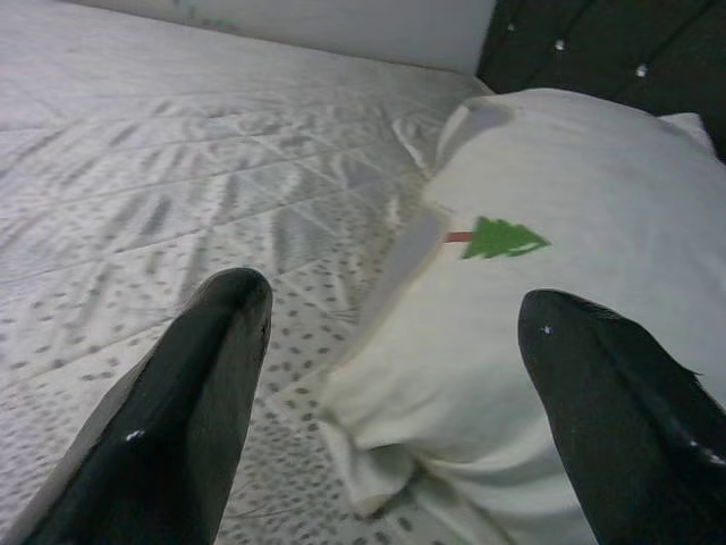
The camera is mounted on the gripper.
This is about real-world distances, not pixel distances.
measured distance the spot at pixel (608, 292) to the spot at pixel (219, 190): 42.8cm
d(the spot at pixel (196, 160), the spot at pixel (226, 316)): 56.1cm
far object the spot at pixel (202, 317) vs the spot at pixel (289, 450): the spot at pixel (289, 450)
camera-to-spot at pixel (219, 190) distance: 53.1cm
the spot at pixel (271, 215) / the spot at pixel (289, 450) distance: 28.8cm
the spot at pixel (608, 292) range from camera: 23.4cm
